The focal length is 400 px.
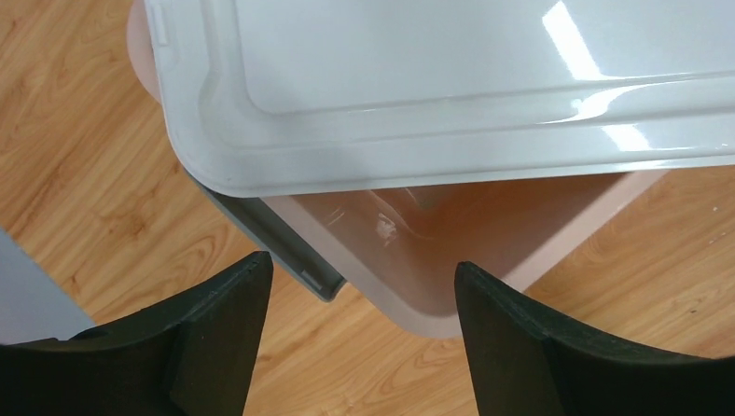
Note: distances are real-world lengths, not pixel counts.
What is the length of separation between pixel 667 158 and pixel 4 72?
0.470m

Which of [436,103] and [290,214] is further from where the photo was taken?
[290,214]

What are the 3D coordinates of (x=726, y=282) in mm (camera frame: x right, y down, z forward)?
(282, 58, 315)

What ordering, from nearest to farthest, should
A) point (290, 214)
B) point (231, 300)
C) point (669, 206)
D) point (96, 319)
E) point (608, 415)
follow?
point (608, 415) → point (231, 300) → point (290, 214) → point (669, 206) → point (96, 319)

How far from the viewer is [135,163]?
34.4 cm

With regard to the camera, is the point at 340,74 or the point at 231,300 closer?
the point at 231,300

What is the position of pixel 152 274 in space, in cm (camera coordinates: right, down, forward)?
(-19.8, 6.1, 36.6)

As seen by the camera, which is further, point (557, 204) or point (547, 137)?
point (557, 204)

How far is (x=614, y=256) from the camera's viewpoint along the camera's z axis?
0.320 m

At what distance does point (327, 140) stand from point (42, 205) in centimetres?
34.9

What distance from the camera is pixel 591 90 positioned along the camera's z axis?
144 mm

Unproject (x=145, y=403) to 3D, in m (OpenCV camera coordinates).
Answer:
(-0.037, 0.033, 0.066)

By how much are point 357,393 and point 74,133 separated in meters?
0.342

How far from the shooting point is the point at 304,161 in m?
0.161

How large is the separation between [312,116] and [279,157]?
21 mm

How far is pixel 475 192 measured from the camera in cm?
31.1

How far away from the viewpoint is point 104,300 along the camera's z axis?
37.7cm

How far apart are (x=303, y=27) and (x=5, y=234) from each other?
41.4 centimetres

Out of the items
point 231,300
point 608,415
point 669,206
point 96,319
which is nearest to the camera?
point 608,415

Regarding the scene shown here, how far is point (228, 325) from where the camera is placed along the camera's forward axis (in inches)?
4.16

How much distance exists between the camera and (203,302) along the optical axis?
9.4 centimetres

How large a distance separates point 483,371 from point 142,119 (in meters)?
0.337

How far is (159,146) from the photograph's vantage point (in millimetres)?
338
